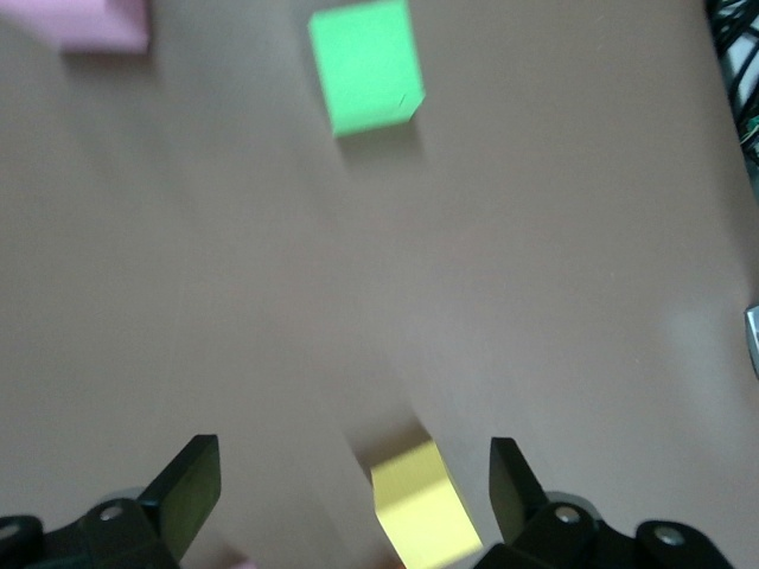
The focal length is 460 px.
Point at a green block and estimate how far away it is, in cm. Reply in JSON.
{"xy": [365, 66], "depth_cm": 28.6}
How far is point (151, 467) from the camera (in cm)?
37.6
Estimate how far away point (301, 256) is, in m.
0.359
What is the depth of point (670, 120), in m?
0.366
